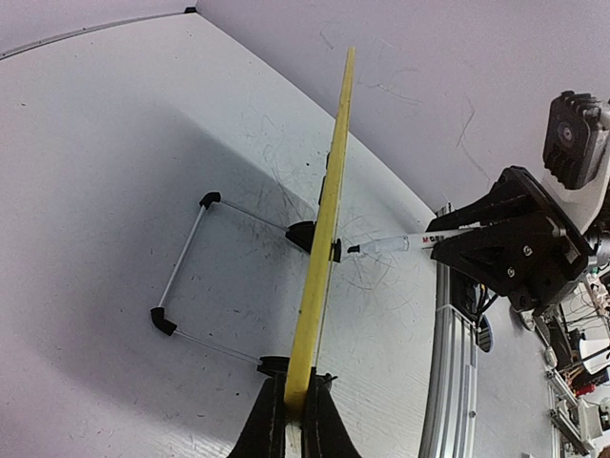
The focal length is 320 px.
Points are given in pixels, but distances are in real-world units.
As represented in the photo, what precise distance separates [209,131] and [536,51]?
614mm

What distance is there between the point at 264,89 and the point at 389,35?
0.268 m

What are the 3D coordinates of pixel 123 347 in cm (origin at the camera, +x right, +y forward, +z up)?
(-13.3, 21.2, -9.5)

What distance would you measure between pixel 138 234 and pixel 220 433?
187 mm

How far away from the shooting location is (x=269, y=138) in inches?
18.54

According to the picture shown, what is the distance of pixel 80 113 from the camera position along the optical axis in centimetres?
29.8

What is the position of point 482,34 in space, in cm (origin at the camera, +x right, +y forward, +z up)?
(35.2, 47.4, 35.7)

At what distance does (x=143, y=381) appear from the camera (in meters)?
0.207

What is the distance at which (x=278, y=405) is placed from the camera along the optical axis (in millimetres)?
76

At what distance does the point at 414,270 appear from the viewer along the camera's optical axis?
1.663ft

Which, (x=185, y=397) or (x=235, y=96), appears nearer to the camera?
(x=185, y=397)

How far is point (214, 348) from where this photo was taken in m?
0.257

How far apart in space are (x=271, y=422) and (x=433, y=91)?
2.149ft

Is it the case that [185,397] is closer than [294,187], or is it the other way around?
[185,397]

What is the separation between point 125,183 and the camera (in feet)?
0.954

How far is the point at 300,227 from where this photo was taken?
0.388 meters

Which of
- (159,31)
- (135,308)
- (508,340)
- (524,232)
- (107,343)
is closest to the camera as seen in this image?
(524,232)
